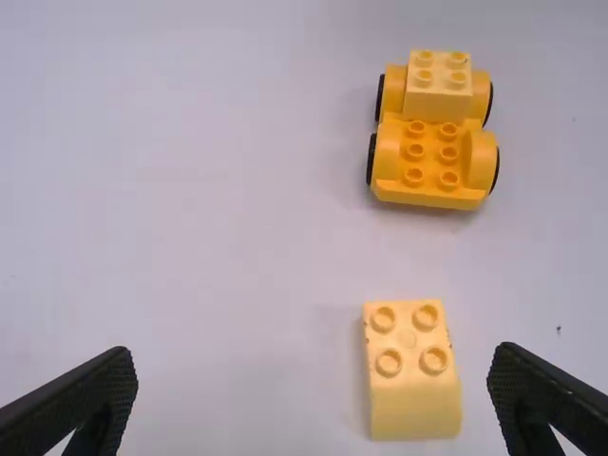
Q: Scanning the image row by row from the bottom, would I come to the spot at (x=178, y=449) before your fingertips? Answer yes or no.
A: Yes.
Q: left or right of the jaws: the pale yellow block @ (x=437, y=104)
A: I'd say right.
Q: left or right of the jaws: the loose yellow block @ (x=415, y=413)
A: I'd say right.
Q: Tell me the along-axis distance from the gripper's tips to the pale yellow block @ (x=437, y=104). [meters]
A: Approx. 0.125 m.
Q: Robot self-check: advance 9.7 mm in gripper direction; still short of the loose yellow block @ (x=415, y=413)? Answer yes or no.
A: yes
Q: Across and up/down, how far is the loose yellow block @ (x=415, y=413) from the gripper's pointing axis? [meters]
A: Shift 0.037 m right and 0.045 m down.
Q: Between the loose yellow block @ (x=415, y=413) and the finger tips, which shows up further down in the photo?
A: The loose yellow block @ (x=415, y=413) is further down in the photo.
